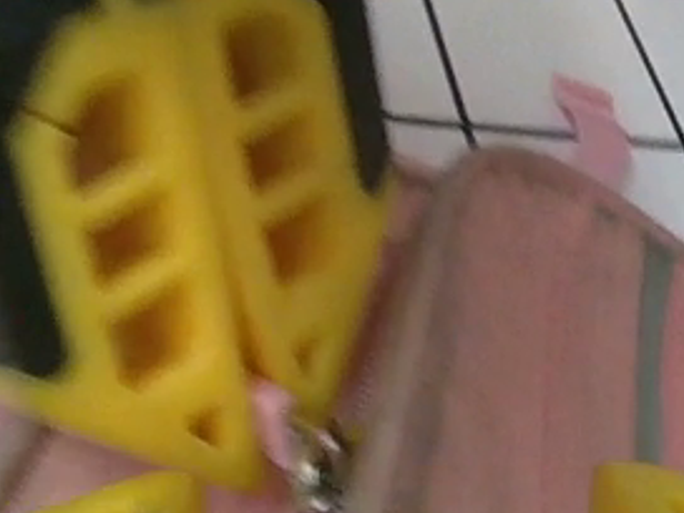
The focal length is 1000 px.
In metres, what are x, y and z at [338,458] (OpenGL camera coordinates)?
(0.000, -0.025, -0.126)

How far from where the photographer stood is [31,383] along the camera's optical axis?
4.07 inches

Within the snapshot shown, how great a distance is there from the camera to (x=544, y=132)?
363 mm

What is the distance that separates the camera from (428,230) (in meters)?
0.16

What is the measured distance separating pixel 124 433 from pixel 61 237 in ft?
0.08

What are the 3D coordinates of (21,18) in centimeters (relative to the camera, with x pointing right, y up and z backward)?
(-3.0, 2.2, -9.2)

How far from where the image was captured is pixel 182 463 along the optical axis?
11.9 cm

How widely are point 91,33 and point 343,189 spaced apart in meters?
0.04

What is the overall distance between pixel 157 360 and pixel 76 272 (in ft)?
0.06

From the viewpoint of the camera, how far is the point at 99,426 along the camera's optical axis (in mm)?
110

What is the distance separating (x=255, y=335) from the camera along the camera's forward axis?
120mm

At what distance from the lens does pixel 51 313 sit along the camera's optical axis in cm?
10.2

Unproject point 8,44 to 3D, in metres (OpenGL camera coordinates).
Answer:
(-0.031, 0.020, -0.092)

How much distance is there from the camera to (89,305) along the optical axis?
0.10 metres

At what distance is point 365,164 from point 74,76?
0.135ft

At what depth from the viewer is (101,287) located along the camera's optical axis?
0.10 meters
